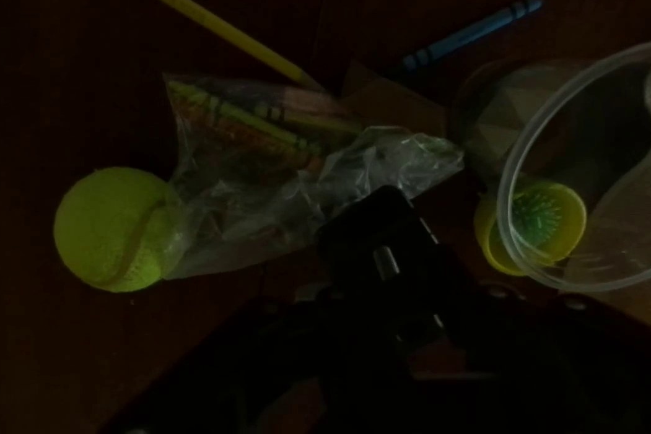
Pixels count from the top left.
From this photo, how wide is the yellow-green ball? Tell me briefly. The yellow-green ball has a width of 5.7 cm.
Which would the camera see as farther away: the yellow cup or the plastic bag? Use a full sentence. Between the yellow cup and the plastic bag, the more distant from the lens is the yellow cup.
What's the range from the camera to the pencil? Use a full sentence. The estimated depth of the pencil from the camera is 22.7 cm.
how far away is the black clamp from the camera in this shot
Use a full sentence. The image puts the black clamp at a depth of 18.8 cm.
